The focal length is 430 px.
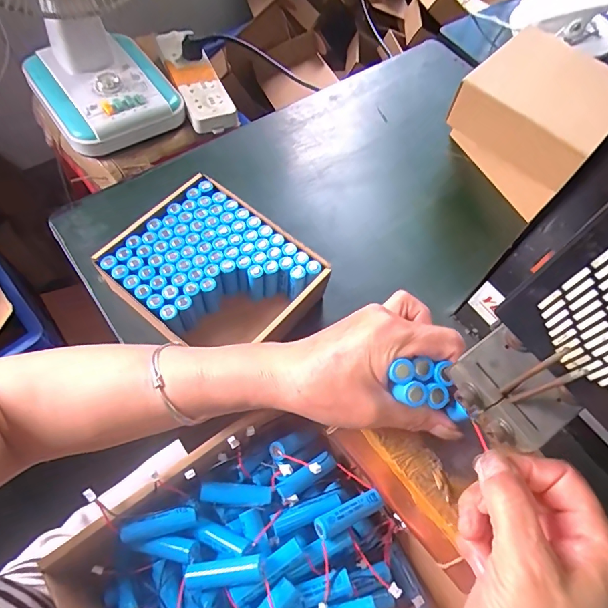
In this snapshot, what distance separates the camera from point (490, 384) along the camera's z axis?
0.21 m

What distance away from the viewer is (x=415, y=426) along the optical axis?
0.26 meters

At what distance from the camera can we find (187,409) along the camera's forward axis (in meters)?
0.28

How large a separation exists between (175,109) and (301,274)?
537mm

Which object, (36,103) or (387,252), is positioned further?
(36,103)

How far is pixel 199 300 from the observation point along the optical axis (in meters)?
0.39

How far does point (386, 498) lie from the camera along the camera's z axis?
0.29m

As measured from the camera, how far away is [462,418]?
10.05 inches

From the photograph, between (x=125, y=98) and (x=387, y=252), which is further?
(x=125, y=98)

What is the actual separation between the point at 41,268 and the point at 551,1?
1.19 m

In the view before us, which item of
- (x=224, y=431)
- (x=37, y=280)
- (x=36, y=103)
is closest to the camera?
(x=224, y=431)

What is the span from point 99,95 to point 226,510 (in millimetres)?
772

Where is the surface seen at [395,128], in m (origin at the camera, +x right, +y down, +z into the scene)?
(0.115, -0.222, 0.546)

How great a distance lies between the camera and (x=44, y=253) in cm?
111.2

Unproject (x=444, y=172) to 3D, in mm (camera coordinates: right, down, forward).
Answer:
(170, -159, 521)

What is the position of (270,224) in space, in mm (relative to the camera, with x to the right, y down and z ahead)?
(-31, -75, 407)

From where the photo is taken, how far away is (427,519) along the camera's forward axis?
0.899 ft

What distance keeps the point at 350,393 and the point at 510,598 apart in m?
0.11

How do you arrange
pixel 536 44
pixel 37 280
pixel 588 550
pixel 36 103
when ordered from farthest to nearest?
pixel 37 280, pixel 36 103, pixel 536 44, pixel 588 550

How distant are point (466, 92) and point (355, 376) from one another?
1.162ft

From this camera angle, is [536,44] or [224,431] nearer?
[224,431]

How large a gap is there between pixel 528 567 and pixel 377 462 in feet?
0.38

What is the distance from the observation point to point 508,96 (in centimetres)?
45.1
